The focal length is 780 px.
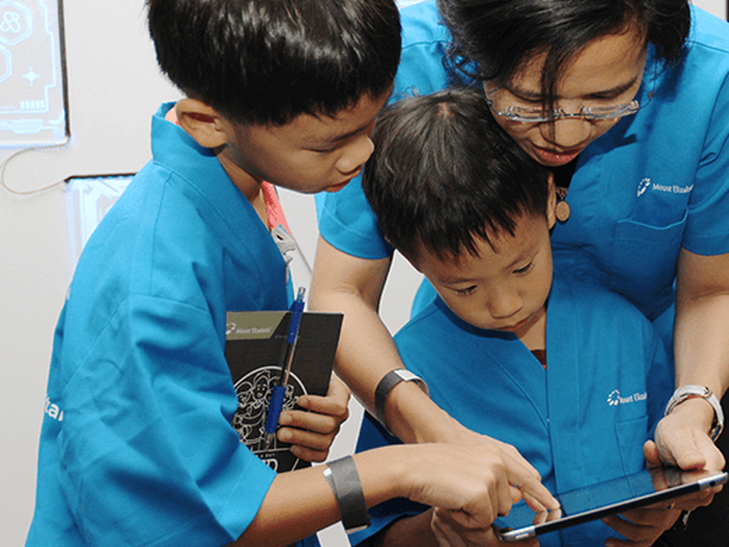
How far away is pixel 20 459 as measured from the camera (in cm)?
226

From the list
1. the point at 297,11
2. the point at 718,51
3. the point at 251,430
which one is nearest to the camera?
the point at 297,11

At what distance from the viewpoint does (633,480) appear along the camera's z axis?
91cm

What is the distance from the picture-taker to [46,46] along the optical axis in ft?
6.86

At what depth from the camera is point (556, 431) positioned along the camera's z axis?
103 centimetres

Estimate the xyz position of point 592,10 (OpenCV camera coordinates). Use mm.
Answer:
(247, -285, 835)

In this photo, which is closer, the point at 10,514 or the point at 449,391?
the point at 449,391

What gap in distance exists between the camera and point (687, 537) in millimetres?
1369

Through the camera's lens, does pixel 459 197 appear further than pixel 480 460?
Yes

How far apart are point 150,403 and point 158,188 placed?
0.21 m

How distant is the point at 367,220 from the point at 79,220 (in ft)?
4.31

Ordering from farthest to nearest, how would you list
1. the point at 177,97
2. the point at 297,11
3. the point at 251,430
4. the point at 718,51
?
the point at 177,97 → the point at 718,51 → the point at 251,430 → the point at 297,11

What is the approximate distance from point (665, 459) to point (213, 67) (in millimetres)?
716

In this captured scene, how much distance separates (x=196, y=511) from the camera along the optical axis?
2.19ft

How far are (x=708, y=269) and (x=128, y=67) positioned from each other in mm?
1583

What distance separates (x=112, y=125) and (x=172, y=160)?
146 centimetres

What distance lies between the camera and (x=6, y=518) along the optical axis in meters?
2.28

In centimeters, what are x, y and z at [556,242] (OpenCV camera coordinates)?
(28, -4, 112)

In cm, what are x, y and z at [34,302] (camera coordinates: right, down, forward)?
(-92, 8, 221)

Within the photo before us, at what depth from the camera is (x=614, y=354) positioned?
1072 millimetres

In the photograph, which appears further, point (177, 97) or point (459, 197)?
point (177, 97)

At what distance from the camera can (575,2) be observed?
83 centimetres

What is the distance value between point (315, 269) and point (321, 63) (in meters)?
0.52
